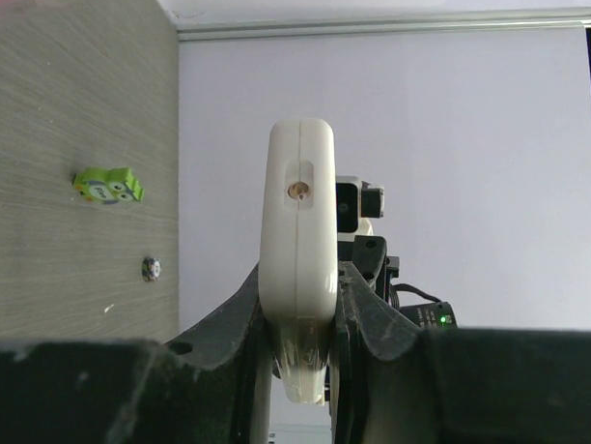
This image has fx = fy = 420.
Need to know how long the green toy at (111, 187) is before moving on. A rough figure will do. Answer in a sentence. The length of the green toy at (111, 187) is about 8 centimeters.
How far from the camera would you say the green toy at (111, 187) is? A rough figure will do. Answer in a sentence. The z-distance from the camera to the green toy at (111, 187) is 50 centimeters.
